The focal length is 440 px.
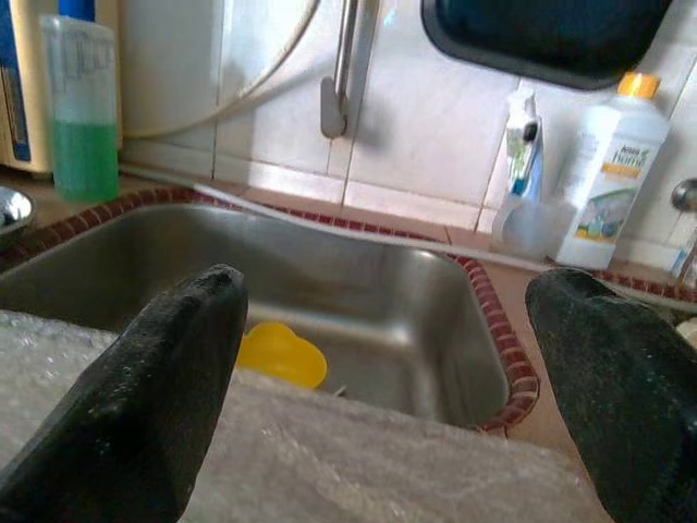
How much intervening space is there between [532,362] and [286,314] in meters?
0.33

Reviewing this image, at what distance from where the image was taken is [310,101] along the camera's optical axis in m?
0.57

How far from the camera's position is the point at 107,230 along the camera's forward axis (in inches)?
17.89

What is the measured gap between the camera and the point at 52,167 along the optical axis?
456 mm

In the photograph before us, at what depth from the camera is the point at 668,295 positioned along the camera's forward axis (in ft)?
1.73

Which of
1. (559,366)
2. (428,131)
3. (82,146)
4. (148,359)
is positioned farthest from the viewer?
(428,131)

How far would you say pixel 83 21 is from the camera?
1.327 ft

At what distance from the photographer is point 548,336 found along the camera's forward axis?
0.09 metres

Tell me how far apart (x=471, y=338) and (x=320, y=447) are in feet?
0.85

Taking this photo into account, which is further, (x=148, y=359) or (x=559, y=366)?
(x=559, y=366)

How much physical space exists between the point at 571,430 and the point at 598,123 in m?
0.52

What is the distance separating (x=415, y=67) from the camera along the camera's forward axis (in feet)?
1.80

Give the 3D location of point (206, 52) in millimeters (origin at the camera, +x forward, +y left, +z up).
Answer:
(564, 184, 268)

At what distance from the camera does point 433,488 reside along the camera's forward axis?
7.21 inches

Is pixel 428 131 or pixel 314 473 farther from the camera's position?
pixel 428 131

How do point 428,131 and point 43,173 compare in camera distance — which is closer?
point 43,173

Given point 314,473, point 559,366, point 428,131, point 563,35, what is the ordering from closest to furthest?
1. point 559,366
2. point 314,473
3. point 563,35
4. point 428,131

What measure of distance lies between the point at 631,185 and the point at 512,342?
29.1 centimetres

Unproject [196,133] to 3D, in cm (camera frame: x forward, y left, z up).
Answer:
(60.2, 20.9, 17.3)

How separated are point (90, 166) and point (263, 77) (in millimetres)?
227

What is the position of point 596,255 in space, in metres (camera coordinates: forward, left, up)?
(0.530, -0.307, 0.003)

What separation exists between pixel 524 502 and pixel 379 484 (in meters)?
0.06

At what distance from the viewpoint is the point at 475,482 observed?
0.19m
